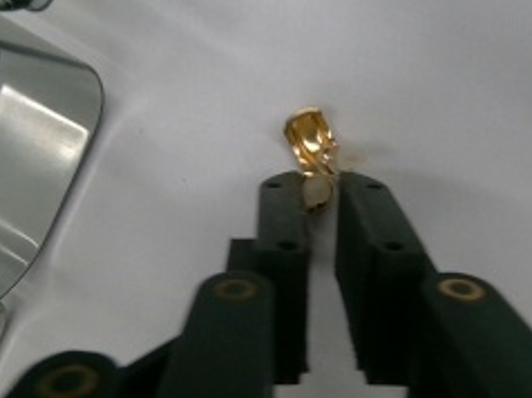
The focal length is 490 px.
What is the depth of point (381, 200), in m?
0.085
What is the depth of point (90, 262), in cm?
12.1
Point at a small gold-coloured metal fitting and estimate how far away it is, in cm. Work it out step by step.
Position in the image: (307, 130)
Opposite edges: (302, 111), (328, 199)
Apparent size = sqrt((328 - 302)^2 + (199 - 111)^2) = 92 px
Real size ≈ 2.0 cm
Depth = focal length * real size / apparent size = 490 * 2.0 / 92 = 10.7 cm
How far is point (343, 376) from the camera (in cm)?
11.8
